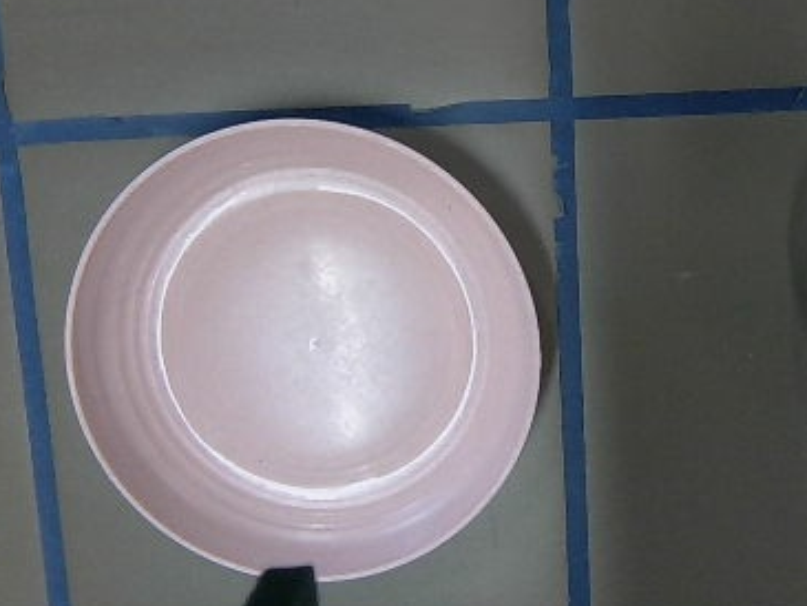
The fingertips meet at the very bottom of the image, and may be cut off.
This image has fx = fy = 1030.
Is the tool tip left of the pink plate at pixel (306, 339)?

no

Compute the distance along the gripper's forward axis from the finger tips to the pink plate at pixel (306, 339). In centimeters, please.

approx. 30 cm

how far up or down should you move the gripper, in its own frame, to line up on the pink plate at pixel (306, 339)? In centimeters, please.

3 cm down

